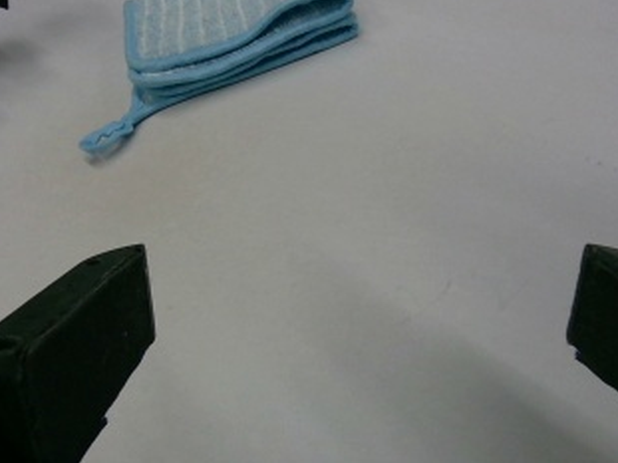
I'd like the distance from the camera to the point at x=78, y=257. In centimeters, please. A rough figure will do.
20 cm.
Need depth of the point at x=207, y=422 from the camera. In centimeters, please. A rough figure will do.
It's 14 cm away.
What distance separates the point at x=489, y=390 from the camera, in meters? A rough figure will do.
Around 0.13 m.
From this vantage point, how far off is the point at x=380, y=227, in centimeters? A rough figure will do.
Roughly 17 cm.
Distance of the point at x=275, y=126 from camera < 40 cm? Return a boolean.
True
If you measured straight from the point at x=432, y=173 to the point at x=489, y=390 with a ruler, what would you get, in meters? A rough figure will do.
Looks like 0.09 m.
